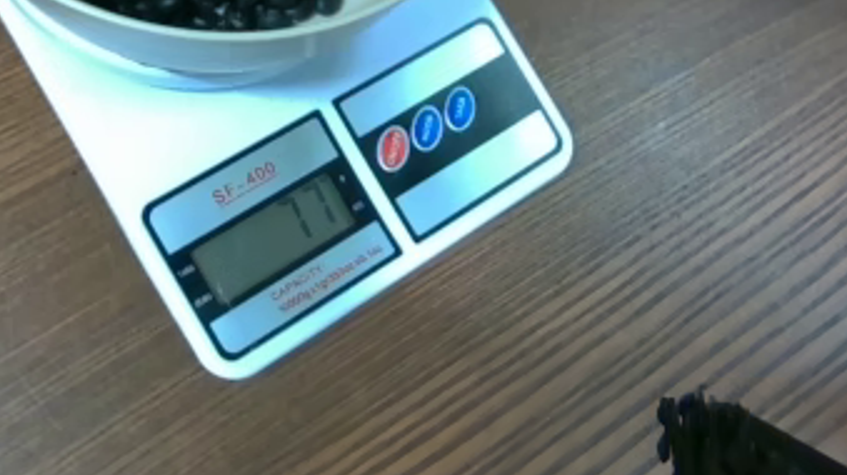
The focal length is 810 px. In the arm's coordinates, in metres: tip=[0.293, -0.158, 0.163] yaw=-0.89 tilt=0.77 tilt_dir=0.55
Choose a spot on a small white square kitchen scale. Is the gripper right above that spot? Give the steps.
Small white square kitchen scale: at (263, 333)
Where the gripper would land: (236, 415)
Gap right in the picture ~ 0.006 m
Gap up in the picture ~ 0.025 m
Picture right, in the arm's axes = (cos(yaw), sin(yaw)) = (cos(-0.89), sin(-0.89)) = (0.629, -0.777)
Picture up, in the arm's axes = (-sin(yaw), cos(yaw)) = (0.777, 0.629)
Move = gap right * picture right + gap up * picture up = 0.006 * (0.629, -0.777) + 0.025 * (0.777, 0.629) = (0.023, 0.011) m
Goal = tip + move = (0.293, -0.158) + (0.023, 0.011) = (0.316, -0.147) m
Distance to move = sqrt(0.023**2 + 0.011**2) = 0.025 m
Lined up (within 0.02 m)? 0.025 >= 0.02, so no
